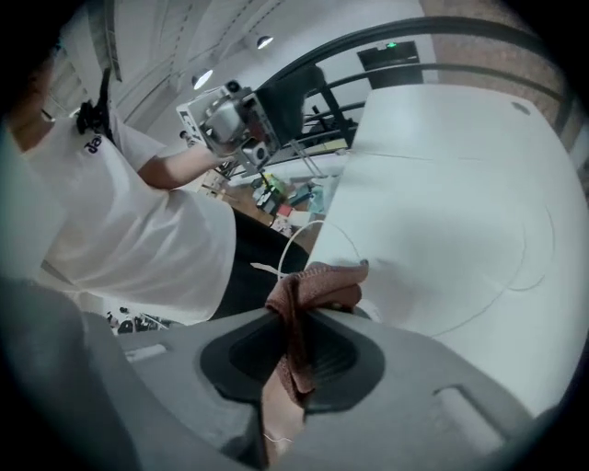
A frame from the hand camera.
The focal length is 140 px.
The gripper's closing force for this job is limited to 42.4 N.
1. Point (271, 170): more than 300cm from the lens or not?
No.
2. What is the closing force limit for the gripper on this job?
The closing force limit is 42.4 N.
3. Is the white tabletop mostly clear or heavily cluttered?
Mostly clear
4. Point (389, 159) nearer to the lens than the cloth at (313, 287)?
No.
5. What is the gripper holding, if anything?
A reddish-brown cloth
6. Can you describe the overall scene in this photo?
A wide fisheye view shows an indoor space with a large white table beside a dark railing. A person in a white T-shirt and dark bottoms stands on the left, near a mechanical device with a grey and black body. In the foreground, a grey gripper with black pads has a piece of reddish-brown fabric in its grasp.
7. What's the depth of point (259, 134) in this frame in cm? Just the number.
18.2
